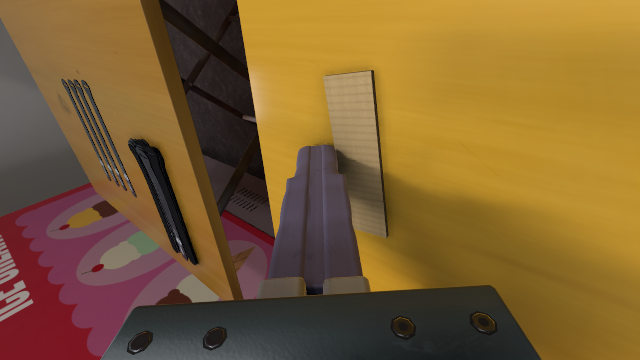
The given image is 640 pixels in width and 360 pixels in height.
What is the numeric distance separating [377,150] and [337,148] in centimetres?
2.5

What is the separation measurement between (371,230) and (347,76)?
0.091 meters

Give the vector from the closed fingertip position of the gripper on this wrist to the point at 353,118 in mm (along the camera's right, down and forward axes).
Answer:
(19, -19, -24)

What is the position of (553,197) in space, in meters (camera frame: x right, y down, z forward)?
(0.090, 0.007, 0.107)

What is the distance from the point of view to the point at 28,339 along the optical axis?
0.553 m

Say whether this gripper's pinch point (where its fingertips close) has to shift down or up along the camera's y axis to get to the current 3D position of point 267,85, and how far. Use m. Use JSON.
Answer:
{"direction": "up", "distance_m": 0.046}

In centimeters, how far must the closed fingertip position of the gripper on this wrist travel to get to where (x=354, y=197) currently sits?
3.2

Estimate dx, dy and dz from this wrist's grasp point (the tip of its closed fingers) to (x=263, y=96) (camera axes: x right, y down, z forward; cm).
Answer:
(-3.5, -4.1, 1.5)

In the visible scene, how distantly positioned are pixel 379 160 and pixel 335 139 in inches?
1.11

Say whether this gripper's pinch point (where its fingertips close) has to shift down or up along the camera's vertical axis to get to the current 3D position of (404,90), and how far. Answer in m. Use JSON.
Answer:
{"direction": "up", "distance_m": 0.027}

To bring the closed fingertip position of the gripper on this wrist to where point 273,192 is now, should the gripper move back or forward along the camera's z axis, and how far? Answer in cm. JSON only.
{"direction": "forward", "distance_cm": 5.7}

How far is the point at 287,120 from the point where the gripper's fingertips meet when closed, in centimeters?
3.3

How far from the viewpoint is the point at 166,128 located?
0.297m

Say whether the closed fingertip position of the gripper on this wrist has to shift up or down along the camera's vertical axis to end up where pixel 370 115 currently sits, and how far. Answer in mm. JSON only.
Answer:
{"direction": "up", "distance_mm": 19}

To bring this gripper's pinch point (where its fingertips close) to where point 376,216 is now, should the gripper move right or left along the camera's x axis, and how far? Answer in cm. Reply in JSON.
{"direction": "right", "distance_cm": 3.5}

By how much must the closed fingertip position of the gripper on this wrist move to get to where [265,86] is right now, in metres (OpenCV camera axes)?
(-0.033, -0.046, 0.009)

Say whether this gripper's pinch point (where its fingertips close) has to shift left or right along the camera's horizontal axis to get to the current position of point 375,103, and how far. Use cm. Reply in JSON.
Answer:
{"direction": "right", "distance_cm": 2.8}

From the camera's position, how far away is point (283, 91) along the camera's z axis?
0.170 meters

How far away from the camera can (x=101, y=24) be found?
0.926 feet

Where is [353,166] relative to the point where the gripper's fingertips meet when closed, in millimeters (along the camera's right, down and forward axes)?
(20, 5, -10)
